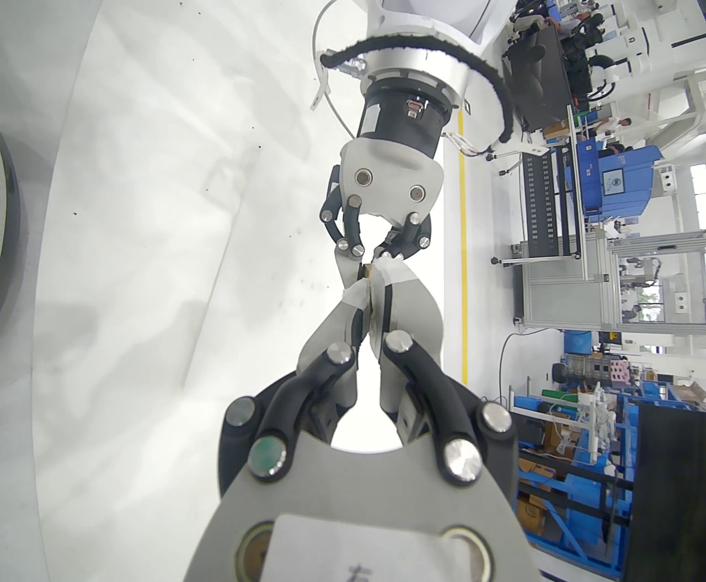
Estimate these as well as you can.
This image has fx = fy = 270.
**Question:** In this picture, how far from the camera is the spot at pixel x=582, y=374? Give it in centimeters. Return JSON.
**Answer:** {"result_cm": 422.8}

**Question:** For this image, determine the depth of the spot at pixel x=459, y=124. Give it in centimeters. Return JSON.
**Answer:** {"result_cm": 228.5}

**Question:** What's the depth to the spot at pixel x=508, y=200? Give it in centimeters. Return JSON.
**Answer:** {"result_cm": 305.1}

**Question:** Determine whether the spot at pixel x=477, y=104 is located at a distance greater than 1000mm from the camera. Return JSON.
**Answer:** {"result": true}

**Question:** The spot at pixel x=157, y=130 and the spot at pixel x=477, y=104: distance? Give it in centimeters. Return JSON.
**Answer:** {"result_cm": 321.8}

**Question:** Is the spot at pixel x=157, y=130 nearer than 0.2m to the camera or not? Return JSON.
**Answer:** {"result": false}

